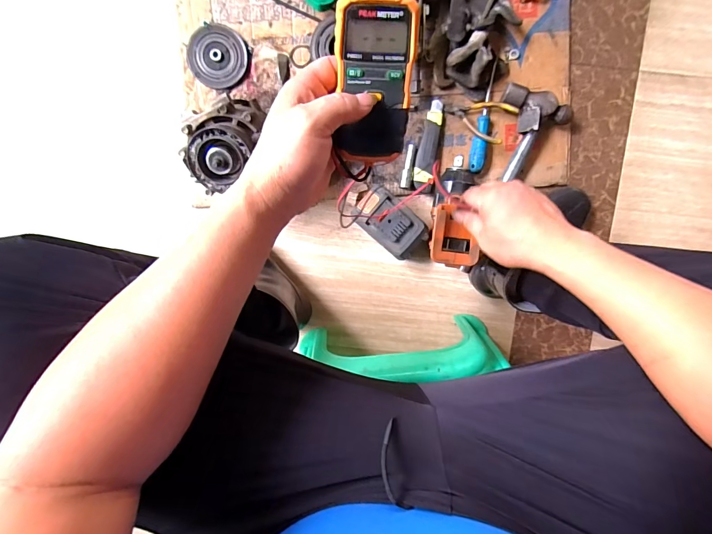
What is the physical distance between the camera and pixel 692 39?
62.7 centimetres

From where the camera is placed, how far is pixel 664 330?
274 mm

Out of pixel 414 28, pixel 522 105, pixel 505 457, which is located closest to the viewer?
pixel 414 28

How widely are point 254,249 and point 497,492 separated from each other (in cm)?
28.6

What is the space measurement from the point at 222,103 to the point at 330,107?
327 mm

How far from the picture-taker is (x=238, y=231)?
25.3cm

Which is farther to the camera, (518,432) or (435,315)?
(435,315)

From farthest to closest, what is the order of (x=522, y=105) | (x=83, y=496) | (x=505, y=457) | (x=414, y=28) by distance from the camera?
(x=522, y=105), (x=505, y=457), (x=414, y=28), (x=83, y=496)

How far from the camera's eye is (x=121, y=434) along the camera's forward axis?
0.21m

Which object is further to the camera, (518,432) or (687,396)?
(518,432)

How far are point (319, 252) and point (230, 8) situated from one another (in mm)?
467

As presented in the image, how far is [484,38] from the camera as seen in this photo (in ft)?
1.91

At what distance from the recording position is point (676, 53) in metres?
0.63

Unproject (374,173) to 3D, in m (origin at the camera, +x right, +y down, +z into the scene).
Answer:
(0.034, -0.171, 0.662)

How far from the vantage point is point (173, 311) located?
0.23 m

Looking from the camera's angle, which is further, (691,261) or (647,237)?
(647,237)

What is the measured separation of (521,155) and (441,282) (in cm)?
26.4

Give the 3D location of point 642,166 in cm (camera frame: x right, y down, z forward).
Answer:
(52.3, -18.2, 65.8)

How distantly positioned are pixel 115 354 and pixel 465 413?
29.4 cm

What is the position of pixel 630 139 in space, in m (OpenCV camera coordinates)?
(0.496, -0.230, 0.653)

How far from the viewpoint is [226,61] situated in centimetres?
65.0

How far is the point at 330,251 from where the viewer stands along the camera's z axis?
68.9cm

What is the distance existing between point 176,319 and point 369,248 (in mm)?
478
